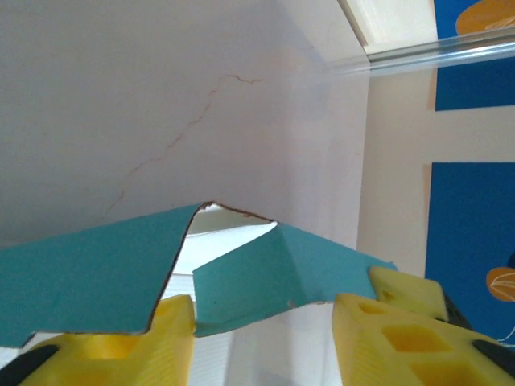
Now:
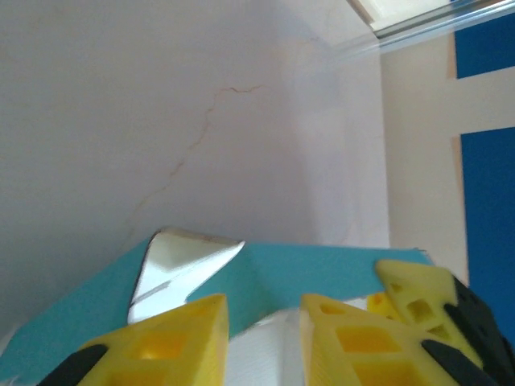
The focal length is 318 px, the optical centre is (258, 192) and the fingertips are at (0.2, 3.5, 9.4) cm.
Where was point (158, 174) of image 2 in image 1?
[156, 144]
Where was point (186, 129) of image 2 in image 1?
[188, 105]
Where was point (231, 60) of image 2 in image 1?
[238, 49]
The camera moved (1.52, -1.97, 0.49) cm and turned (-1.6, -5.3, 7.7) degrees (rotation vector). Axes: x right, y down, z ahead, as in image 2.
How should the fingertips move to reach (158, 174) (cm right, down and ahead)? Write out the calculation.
In image 1: (156, 144)
Lens distortion: small
Corrected for the turn = (156, 144) rotated by (1.6, 5.3, -7.7) degrees = (181, 148)
Disparity in y = 148 - 174 = -26 px
Pixels from centre = 148 - 192 = -44 px
Depth = (focal length · move down - pixels from centre · move ahead) / disparity = (318 · (-1.97) - (-44) · 0.49) / (-26) = (-626.46 - (-21.56)) / (-26) = -604.9 / (-26) = 23.3 cm
Right of the camera = (x - centre x) · depth / focal length = (158 - 258) · 23.3 / 318 = -7.3 cm
Down from the camera = (y - centre y) · depth / focal length = (174 - 192) · 23.3 / 318 = -1.3 cm
From the fingertips = (right, down, depth) - fingertips = (-7.3, -1.3, 23.3) - (0.2, 3.5, 9.4) = (-7.5, -4.8, 13.9) cm
Is that point where the fingertips would close? no
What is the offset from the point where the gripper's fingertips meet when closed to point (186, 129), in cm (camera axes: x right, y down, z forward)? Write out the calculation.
In image 1: (188, 105)
Lens distortion: small
Corrected for the turn = (188, 105) rotated by (1.6, 5.3, -7.7) degrees = (206, 105)
Disparity in y = 105 - 129 = -24 px
Pixels from centre = 105 - 192 = -87 px
Depth = (focal length · move down - pixels from centre · move ahead) / disparity = (318 · (-1.97) - (-87) · 0.49) / (-24) = (-626.46 - (-42.63)) / (-24) = -583.83 / (-24) = 24.3 cm
Right of the camera = (x - centre x) · depth / focal length = (186 - 258) · 24.3 / 318 = -5.5 cm
Down from the camera = (y - centre y) · depth / focal length = (129 - 192) · 24.3 / 318 = -4.8 cm
From the fingertips = (right, down, depth) - fingertips = (-5.5, -4.8, 24.3) - (0.2, 3.5, 9.4) = (-5.7, -8.3, 14.9) cm
Is that point where the fingertips would close? no
